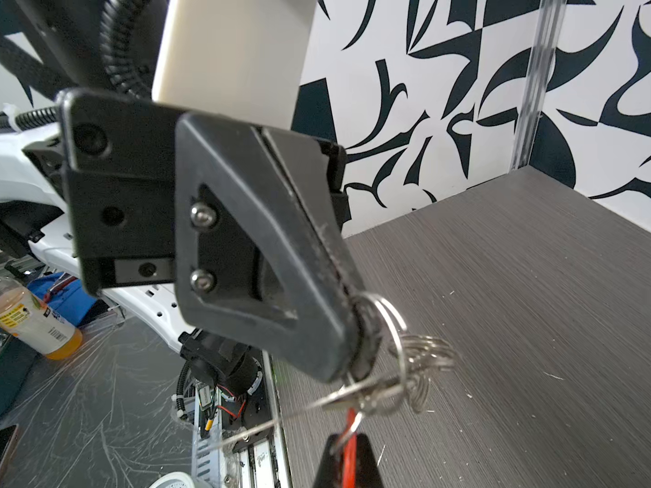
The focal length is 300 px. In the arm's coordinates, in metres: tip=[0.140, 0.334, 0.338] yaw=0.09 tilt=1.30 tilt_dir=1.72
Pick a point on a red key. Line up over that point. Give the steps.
Red key: pixel (348, 472)
Where the gripper would land: (343, 449)
Error right in the picture: about 0.004 m
Error up in the picture: about -0.010 m
Picture right, in the arm's axes = (cos(yaw), sin(yaw)) = (cos(0.09), sin(0.09)) = (0.996, 0.090)
Picture up, in the arm's axes = (-sin(yaw), cos(yaw)) = (-0.090, 0.996)
Move = error right * picture right + error up * picture up = 0.004 * (0.996, 0.090) + (-0.010) * (-0.090, 0.996) = (0.005, -0.010) m
New position = tip + move = (0.140, 0.334) + (0.005, -0.010) = (0.145, 0.324) m
Distance to move = sqrt(0.005^2 + (-0.010)^2) = 0.011 m
Lined up before the move (within 0.02 m)? 0.011 < 0.02, so yes
